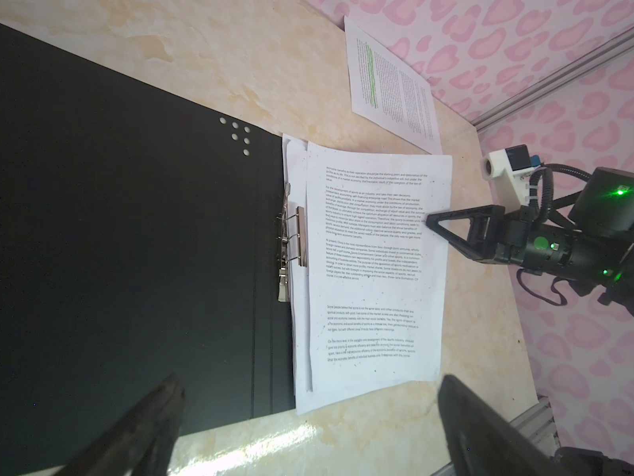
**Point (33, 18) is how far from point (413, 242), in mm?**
461 mm.

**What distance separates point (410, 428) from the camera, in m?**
0.376 m.

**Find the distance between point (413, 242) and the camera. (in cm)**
39.1 cm.

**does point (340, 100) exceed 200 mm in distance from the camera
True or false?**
True.

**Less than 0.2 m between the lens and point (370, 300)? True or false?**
False.

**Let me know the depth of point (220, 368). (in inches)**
9.7 in.

